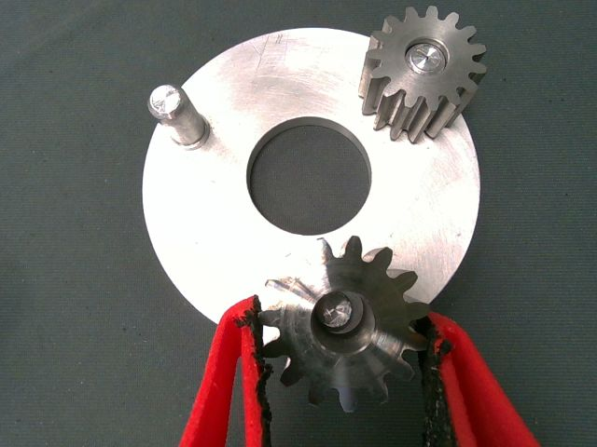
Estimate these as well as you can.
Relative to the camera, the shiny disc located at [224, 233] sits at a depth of 14.2 centimeters.
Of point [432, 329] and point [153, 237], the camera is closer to point [432, 329].
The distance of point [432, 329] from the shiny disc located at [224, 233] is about 8.7 centimeters.
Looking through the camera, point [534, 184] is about 15.1 centimeters away.
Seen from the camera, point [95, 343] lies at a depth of 14.2 centimeters.
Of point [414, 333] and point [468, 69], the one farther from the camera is point [468, 69].
